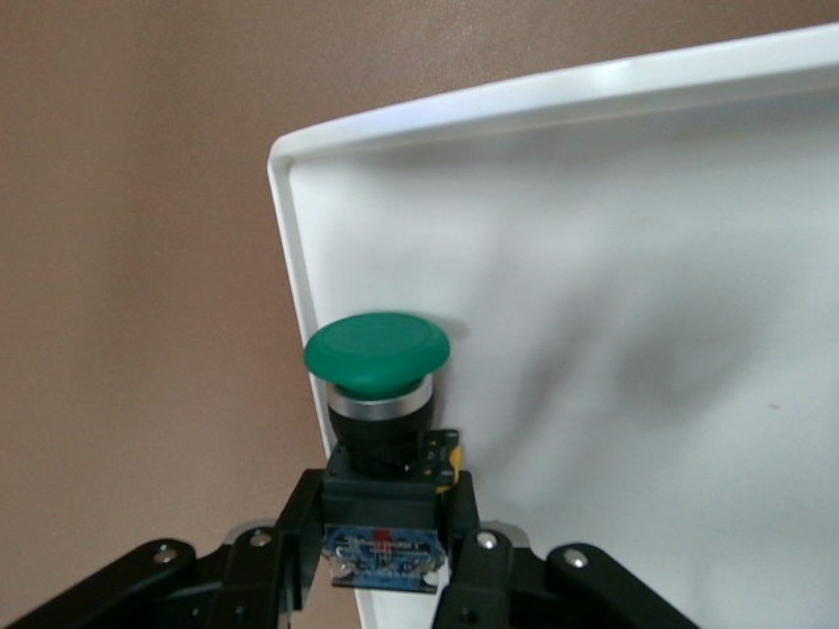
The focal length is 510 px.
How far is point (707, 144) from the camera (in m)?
0.133
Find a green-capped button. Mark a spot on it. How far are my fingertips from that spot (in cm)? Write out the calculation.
Where the fingertips would meet: pixel (389, 501), depth: about 16.4 cm
Green-capped button: pixel (374, 354), depth: about 12.7 cm
Ahead = object depth - fingertip depth = 12.7 - 16.4 = -3.7 cm
Right of the fingertips: about -0.1 cm
Down from the fingertips: about -5.0 cm
Total distance = sqrt(ahead^2 + right^2 + down^2) = sqrt((-3.7)^2 + (-0.1)^2 + (-5.0)^2) = 6.2 cm
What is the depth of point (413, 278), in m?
0.146
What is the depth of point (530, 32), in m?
0.186
